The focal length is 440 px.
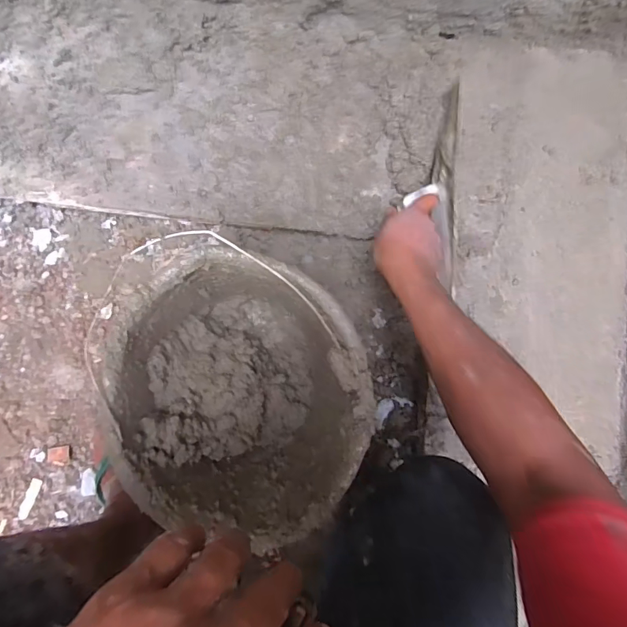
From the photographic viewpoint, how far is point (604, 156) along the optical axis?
661 mm

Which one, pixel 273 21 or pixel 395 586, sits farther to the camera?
pixel 273 21

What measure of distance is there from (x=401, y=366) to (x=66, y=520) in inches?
21.90

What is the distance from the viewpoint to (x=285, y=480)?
54.5 centimetres

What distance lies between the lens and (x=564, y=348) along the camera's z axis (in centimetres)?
68.6

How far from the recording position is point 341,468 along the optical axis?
0.487 meters

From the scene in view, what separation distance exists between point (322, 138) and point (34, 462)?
637 mm

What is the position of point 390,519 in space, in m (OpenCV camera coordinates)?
(0.073, 0.200, 0.457)

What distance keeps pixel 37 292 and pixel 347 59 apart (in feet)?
1.879

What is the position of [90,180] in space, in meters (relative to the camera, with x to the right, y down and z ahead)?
(-0.313, -0.188, 0.577)

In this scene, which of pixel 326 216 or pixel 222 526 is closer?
pixel 222 526

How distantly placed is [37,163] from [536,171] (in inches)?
28.20

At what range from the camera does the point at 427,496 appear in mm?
458

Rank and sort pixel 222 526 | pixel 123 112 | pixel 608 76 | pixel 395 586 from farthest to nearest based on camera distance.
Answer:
pixel 608 76 → pixel 123 112 → pixel 222 526 → pixel 395 586

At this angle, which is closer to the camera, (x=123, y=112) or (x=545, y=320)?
(x=123, y=112)

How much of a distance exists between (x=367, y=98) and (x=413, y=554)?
1.855 feet

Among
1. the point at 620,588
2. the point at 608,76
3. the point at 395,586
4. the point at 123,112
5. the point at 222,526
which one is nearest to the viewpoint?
the point at 620,588

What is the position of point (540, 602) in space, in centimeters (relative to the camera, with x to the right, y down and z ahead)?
(13.7, 17.4, 29.3)

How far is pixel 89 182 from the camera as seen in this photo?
578 millimetres

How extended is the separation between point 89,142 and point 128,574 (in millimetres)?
566

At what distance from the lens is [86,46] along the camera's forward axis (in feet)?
1.833

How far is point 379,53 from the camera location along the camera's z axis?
1.978 ft

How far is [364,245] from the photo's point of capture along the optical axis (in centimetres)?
65.6
